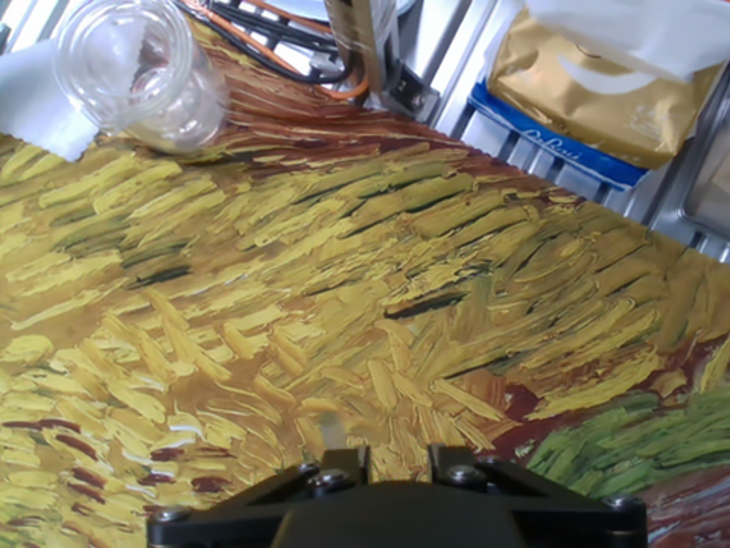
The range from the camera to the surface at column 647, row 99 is 17 inches.
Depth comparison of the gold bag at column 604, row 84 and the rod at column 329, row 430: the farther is the rod.
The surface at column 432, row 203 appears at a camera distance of 20 inches.
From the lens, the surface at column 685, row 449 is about 19 inches away.
